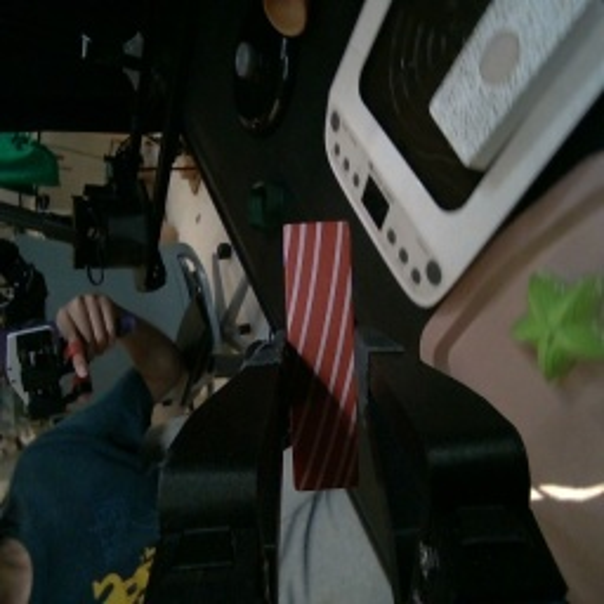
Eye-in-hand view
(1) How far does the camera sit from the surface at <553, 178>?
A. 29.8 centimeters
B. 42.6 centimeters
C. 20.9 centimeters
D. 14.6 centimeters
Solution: C
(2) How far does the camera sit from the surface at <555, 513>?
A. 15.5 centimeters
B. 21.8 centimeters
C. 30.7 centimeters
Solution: B
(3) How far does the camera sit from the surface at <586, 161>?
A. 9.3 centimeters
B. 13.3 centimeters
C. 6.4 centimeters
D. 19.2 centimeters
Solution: D
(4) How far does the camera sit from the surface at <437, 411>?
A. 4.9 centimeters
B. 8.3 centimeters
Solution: B
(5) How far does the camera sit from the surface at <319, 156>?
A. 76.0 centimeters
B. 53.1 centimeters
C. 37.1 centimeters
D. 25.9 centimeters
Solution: C
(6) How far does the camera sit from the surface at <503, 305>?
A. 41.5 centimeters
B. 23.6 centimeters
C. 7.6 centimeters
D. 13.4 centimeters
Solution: B
